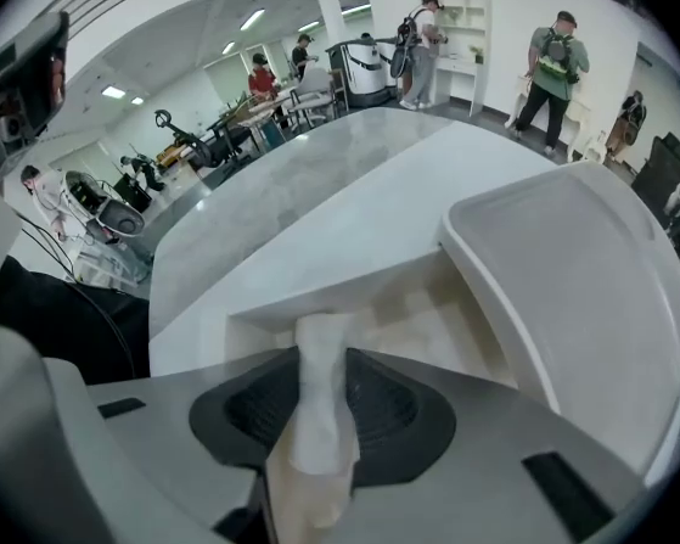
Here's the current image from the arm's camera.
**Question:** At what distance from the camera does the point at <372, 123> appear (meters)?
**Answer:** 0.28 meters

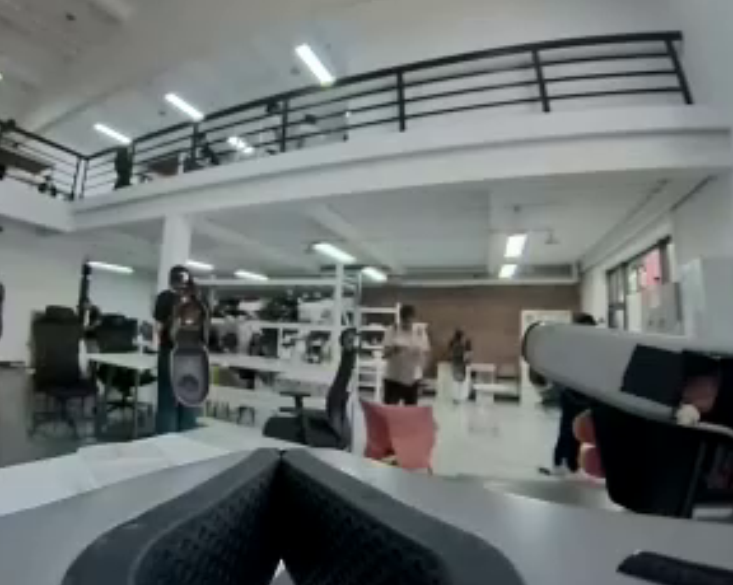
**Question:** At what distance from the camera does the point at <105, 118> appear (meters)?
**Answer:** 7.25 meters

